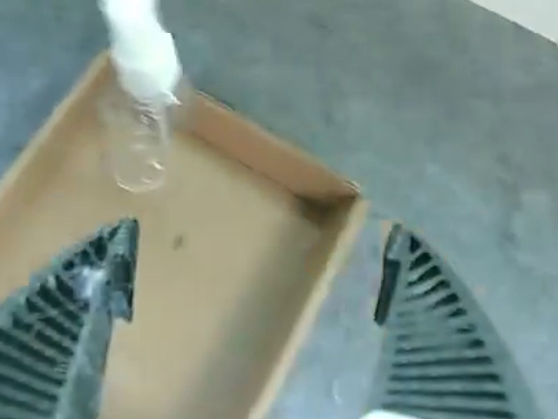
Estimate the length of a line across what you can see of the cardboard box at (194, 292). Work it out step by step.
Physical span ≈ 15.1 cm
Edge pixels: (14, 166), (292, 360)
Span in pixels = √((292 - 14)² + (360 - 166)²) = 339 px
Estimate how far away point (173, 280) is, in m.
0.313
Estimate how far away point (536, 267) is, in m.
0.335
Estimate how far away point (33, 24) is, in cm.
36.2
